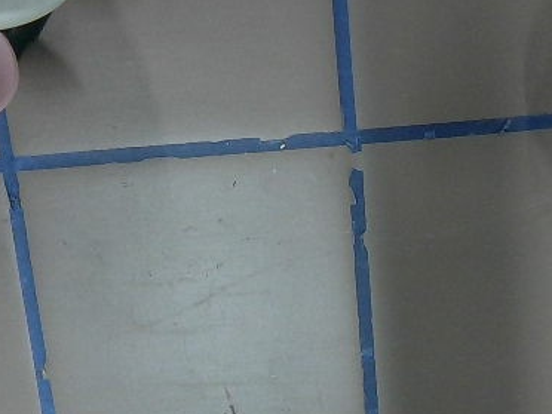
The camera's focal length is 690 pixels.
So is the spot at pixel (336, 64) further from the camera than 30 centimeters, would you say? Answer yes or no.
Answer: Yes.
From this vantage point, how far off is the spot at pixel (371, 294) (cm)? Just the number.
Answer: 49.4
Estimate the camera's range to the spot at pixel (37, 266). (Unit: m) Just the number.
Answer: 0.516
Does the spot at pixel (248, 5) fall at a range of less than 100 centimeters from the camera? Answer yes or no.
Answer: Yes.
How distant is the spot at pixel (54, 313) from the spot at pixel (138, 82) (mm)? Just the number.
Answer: 183
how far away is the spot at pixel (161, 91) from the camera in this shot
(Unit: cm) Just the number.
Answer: 48.6
